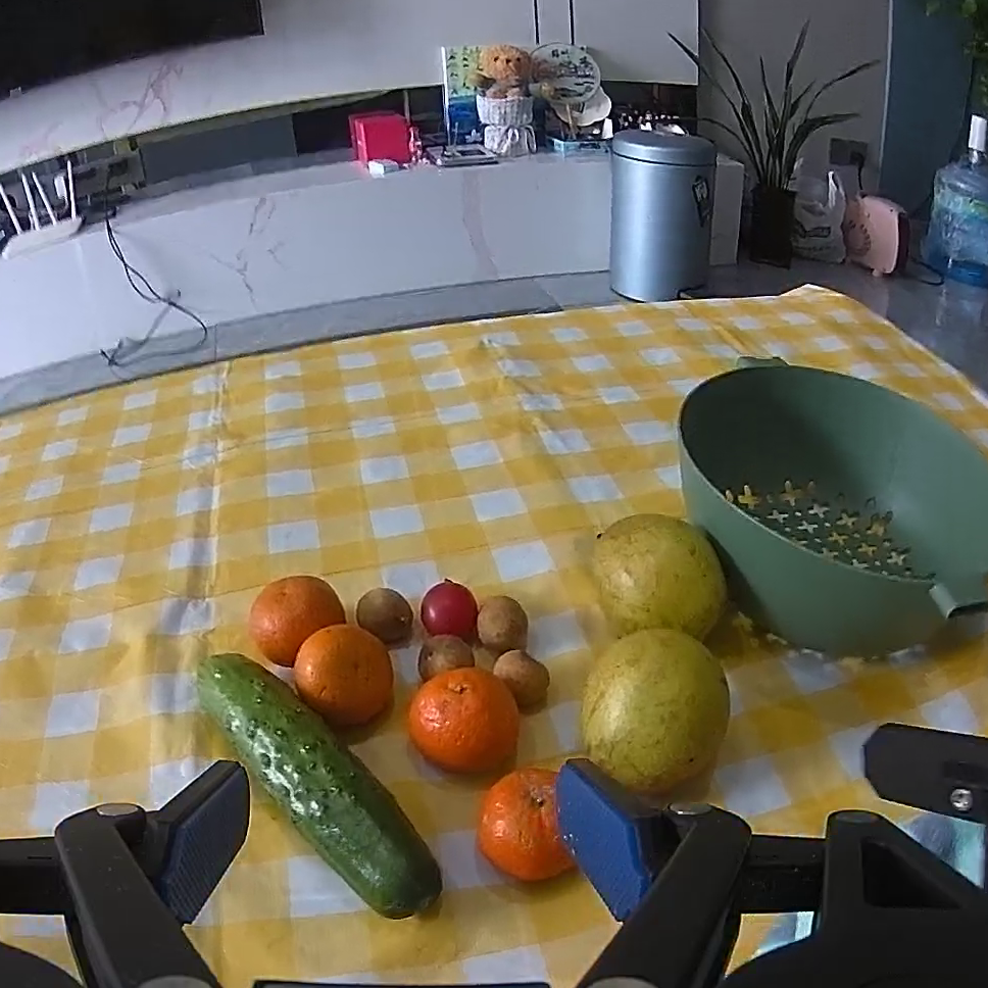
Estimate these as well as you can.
[INFO] the colander at (845, 509) distance to camera: 0.42m.
[INFO] the cloth at (69, 546) vs the cucumber at (316, 772) nearer camera: The cucumber.
[INFO] width of the cucumber at (316, 772): 0.04m.
